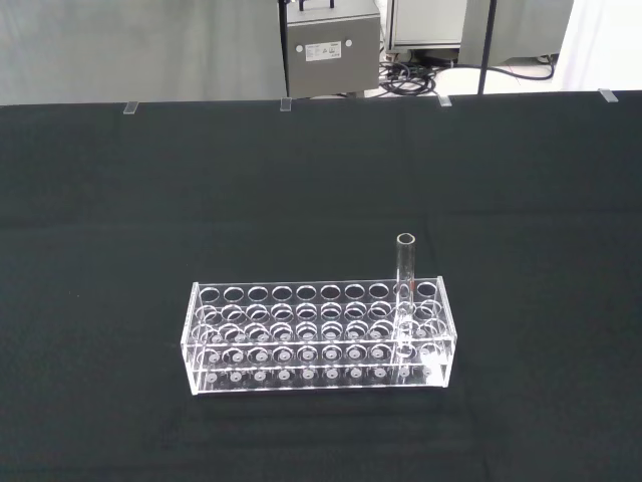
Tell me which of the surface at 141,267 and the surface at 87,167 sits nearer to the lens.
The surface at 141,267, by the look of it.
Work out whether the surface at 78,88 or the surface at 362,386 is the more distant one.
That would be the surface at 78,88.
Checking: how far is the surface at 200,421 from my camera right now, in centimetres?
About 57.5 centimeters.
what is distance of the surface at 112,356 to the camera
Answer in centimetres.
63.4 centimeters from the camera.
Distance between the surface at 362,386 and the surface at 349,148 please
Answer in centimetres.
I'd say 44.3 centimeters.
Say the depth of the surface at 349,148. Answer in centimetres.
I'd estimate 94.0 centimeters.
distance the surface at 78,88 and the surface at 87,167
Answer in centimetres.
Straight line: 134.6 centimeters.
